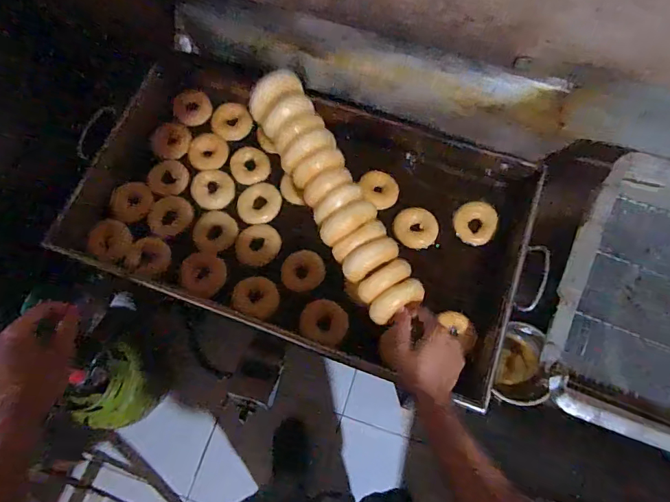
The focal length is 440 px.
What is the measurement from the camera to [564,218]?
0.868 metres

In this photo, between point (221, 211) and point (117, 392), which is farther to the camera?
point (117, 392)

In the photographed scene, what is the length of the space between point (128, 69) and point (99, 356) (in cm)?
79.8

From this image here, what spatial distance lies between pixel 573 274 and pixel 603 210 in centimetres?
13.3

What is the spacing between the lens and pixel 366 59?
928 millimetres

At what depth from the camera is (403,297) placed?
650 millimetres

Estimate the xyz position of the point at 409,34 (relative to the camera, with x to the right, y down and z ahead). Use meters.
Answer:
(0.145, -0.421, 0.863)

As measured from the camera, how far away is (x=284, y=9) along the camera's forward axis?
35.70 inches

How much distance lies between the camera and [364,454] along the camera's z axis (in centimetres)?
148.4

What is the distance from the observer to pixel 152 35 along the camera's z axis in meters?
0.948

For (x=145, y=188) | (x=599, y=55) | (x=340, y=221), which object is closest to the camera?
(x=340, y=221)

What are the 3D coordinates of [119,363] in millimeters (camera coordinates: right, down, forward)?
(-626, 327, 1286)

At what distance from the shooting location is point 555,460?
924 millimetres

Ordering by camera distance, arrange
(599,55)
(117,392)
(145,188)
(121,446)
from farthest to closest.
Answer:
(121,446), (117,392), (145,188), (599,55)

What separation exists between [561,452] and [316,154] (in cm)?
78.8

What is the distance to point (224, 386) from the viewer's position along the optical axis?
5.129 feet

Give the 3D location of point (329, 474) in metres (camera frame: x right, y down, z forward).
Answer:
(-0.020, 0.751, 1.492)

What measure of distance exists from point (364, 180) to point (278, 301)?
1.037 ft

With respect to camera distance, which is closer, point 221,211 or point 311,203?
point 311,203

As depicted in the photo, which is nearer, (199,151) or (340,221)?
(340,221)

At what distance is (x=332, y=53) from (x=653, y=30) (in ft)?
1.878

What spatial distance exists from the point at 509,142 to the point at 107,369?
1.210 metres

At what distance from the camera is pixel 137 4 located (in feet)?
2.975
